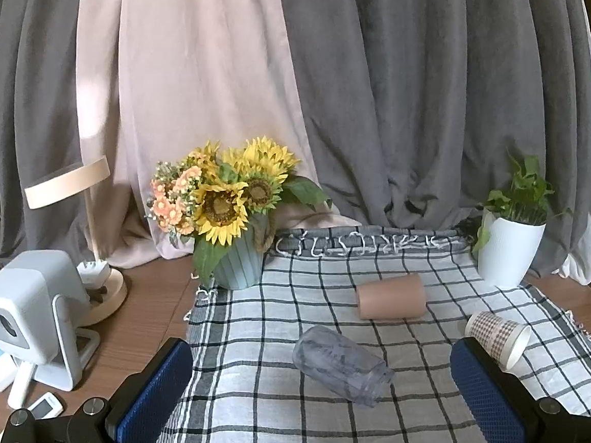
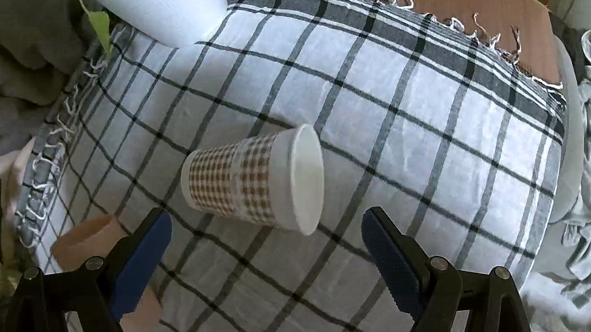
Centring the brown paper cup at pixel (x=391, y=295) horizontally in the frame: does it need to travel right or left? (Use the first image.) Left.
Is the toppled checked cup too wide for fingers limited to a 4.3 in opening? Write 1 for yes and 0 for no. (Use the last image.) 0
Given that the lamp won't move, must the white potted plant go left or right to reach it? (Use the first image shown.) Left.
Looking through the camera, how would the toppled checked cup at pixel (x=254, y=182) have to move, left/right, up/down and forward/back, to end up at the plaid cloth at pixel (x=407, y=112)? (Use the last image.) 5.0 in to the right; 1.9 in up; 1.6 in forward.
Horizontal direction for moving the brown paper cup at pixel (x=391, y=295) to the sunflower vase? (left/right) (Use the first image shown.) Left.
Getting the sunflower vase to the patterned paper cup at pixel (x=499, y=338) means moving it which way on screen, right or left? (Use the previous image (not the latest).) Right.
